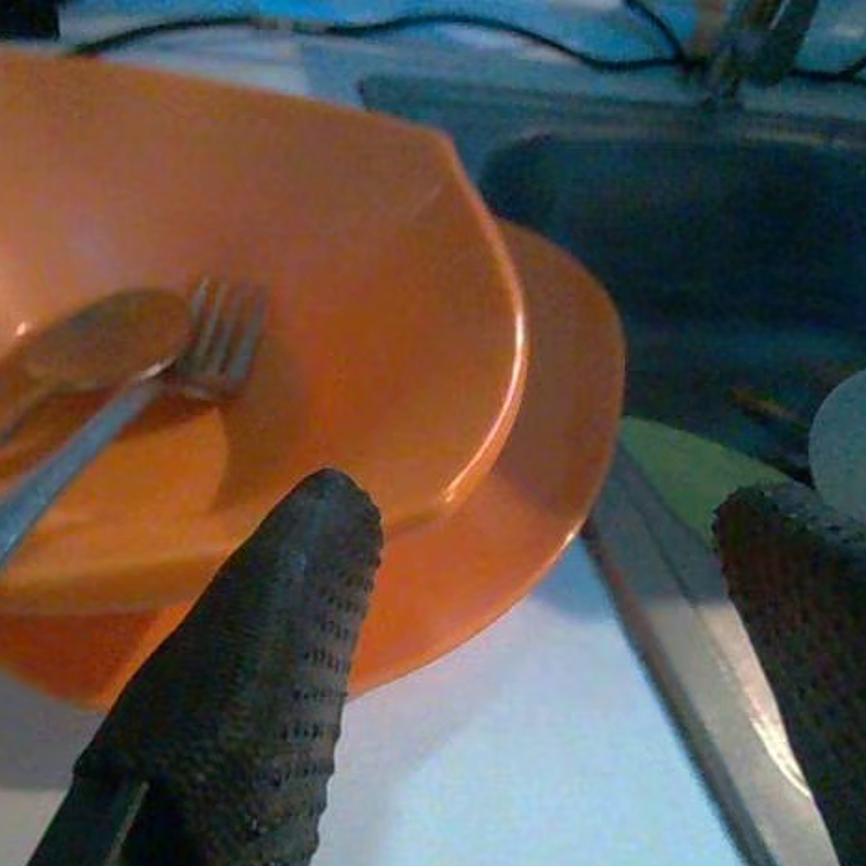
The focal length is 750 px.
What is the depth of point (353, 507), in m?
0.094
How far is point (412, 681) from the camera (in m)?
0.173
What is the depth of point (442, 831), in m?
0.153
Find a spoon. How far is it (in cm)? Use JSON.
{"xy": [128, 334], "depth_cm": 21.0}
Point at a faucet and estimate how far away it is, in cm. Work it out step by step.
Location: (759, 41)
Endpoints: (722, 33), (792, 62)
Size in the image = sqrt((792 - 722)^2 + (62 - 33)^2) = 76 px
Real size: about 4.8 cm
Depth = focal length * real size / size in the image = 750 * 4.8 / 76 = 47.4 cm
